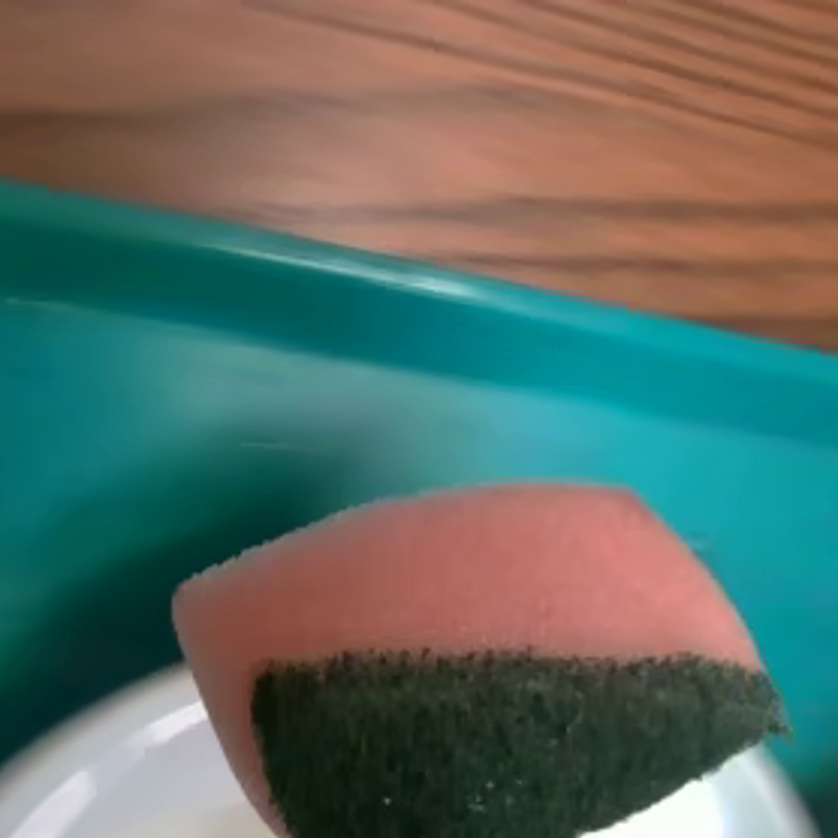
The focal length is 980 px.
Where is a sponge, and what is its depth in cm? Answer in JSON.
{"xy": [471, 652], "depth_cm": 7.4}
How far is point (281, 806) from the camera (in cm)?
7.5
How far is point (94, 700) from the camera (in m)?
0.168
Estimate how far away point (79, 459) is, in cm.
15.9
